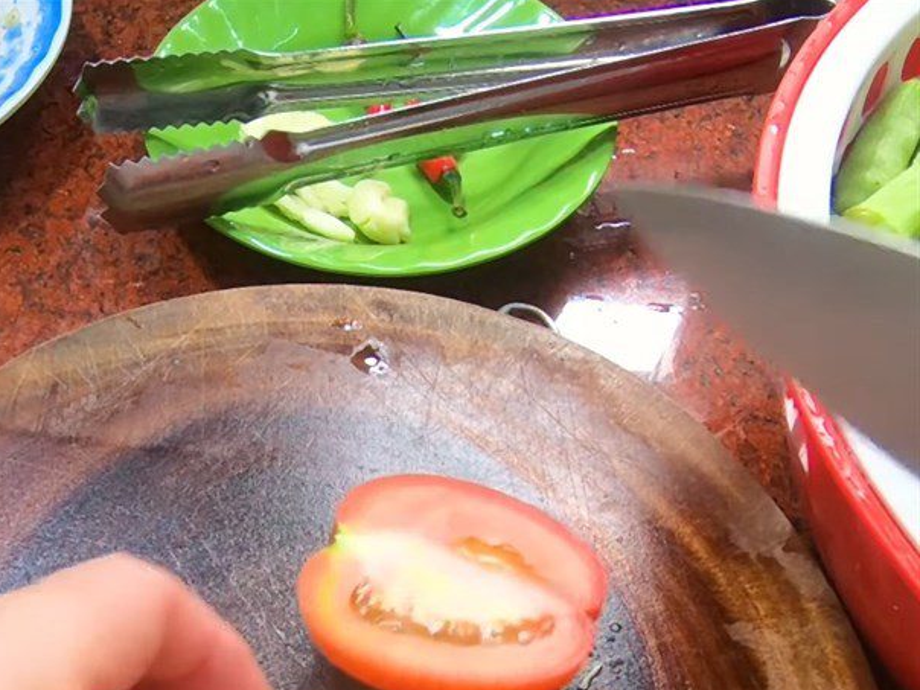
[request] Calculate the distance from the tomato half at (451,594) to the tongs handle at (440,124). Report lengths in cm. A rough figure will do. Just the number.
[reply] 14
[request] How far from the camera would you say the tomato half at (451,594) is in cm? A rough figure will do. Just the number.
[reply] 41
